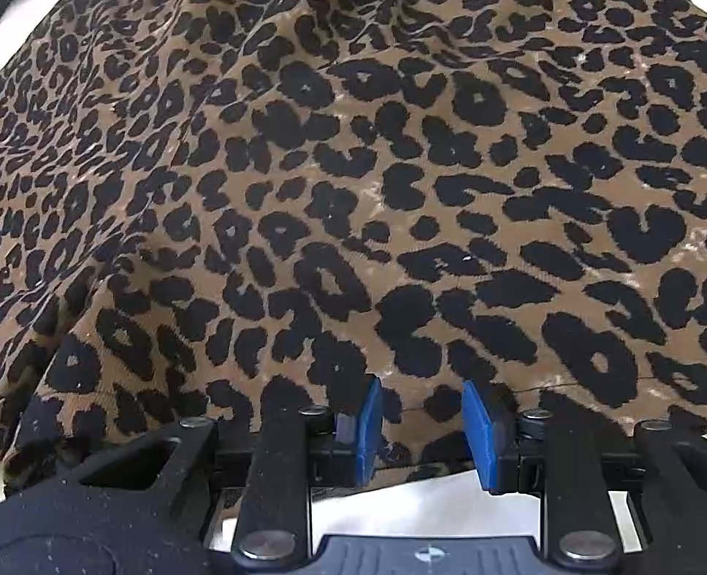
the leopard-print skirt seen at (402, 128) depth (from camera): 22 cm
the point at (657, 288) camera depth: 17 cm
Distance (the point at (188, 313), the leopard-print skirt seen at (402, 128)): 12 cm
